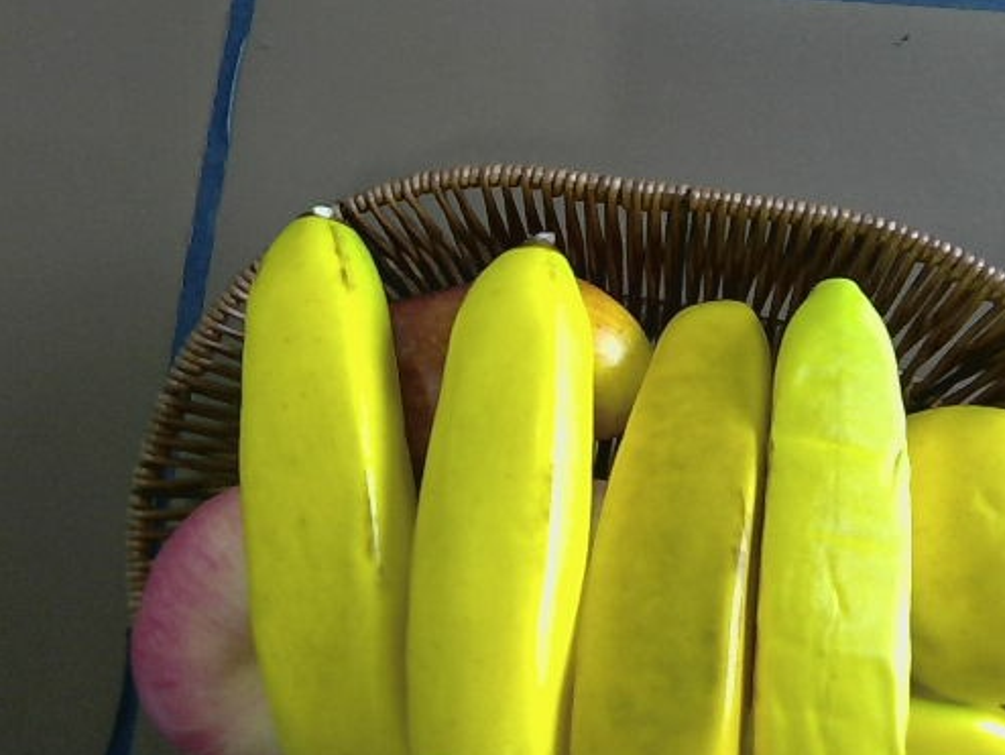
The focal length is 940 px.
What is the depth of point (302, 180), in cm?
34.7
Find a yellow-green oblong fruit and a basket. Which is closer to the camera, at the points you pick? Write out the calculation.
Yellow-green oblong fruit: pixel (662, 656), depth ≈ 20.8 cm
Basket: pixel (662, 245), depth ≈ 29.7 cm
Comparison: 20.8 < 29.7
Closer: yellow-green oblong fruit
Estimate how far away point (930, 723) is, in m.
0.239
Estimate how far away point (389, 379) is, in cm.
25.1
